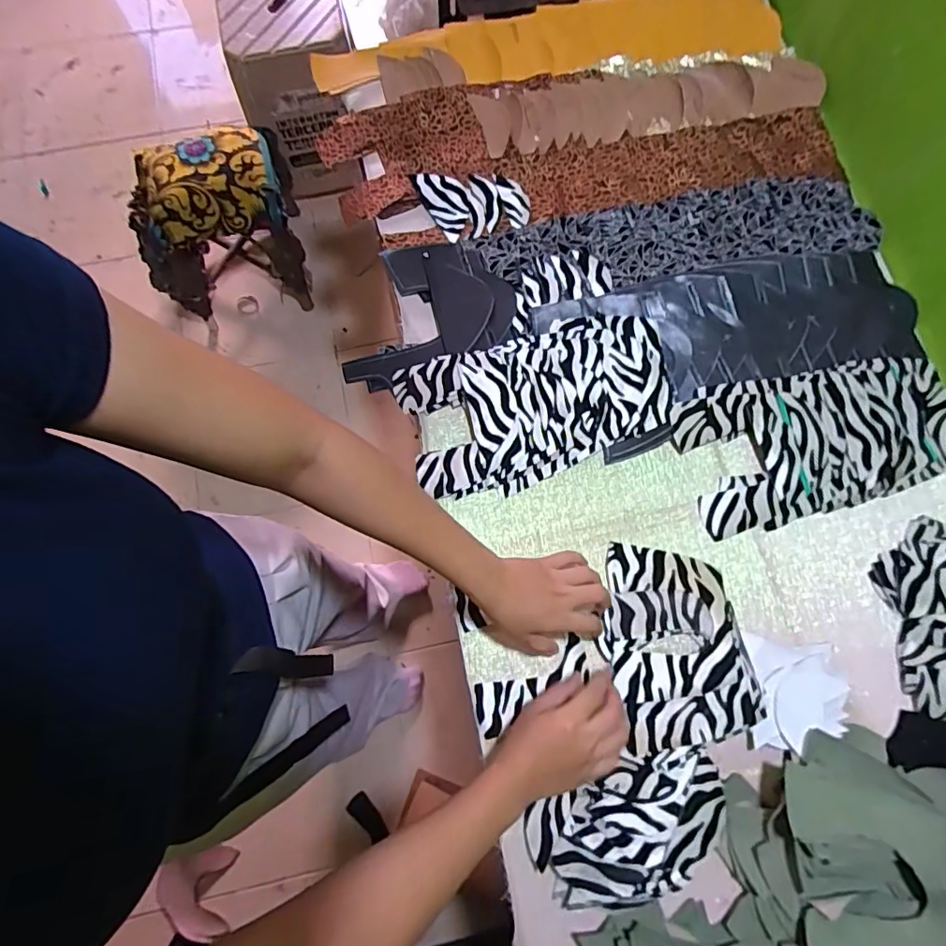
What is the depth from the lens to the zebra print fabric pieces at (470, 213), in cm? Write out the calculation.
Edges: (417, 199), (530, 202)
True span parallel to the image plane ≈ 14.1 cm
Span in pixels = √((530 − 417)² + (202 − 199)²) = 113 px
Focal length ≈ 520 px
Distance from the camera = focal length × true span ÷ span in pixels = 520 × 14.1 ÷ 113 = 64.9 cm
